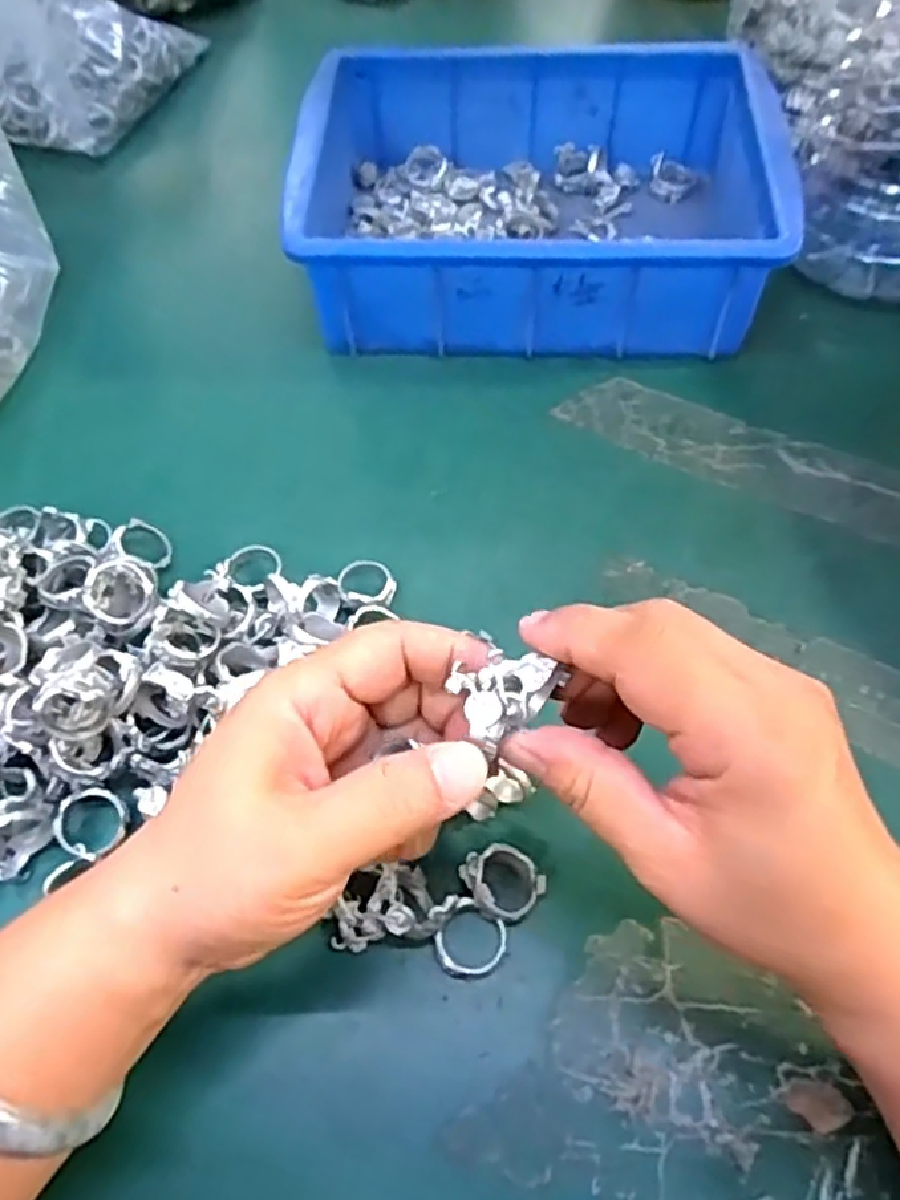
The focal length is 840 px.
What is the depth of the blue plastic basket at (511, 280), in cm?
45.6
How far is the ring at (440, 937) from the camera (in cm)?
29.4
